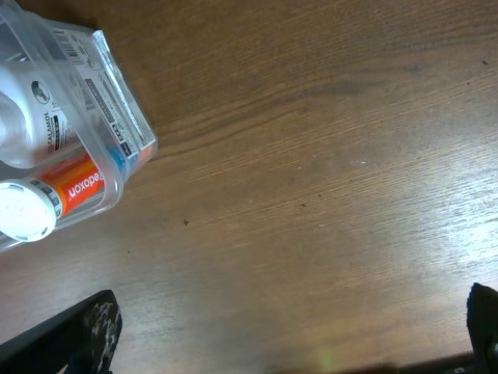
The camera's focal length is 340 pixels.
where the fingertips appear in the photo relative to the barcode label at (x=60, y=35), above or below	below
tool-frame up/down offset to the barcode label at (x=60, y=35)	up by 7.0 cm
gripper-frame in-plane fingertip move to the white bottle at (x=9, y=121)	left by 15.3 cm; up by 2.6 cm
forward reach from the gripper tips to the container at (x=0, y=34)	14.8 cm
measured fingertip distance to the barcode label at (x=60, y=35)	22.4 cm
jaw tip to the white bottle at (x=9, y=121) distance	19.2 cm
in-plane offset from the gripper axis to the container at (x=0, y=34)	left by 17.0 cm; up by 7.0 cm
